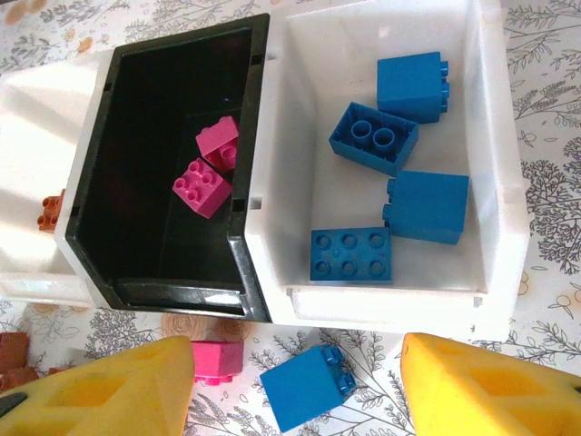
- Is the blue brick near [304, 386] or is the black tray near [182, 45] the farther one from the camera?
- The black tray.
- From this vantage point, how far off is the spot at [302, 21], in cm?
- 20.5 centimetres.
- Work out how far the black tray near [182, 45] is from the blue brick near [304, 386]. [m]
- 0.223 metres.
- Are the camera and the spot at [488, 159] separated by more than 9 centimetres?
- Yes.
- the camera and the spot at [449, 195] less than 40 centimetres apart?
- Yes.
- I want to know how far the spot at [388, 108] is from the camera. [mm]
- 226 millimetres.
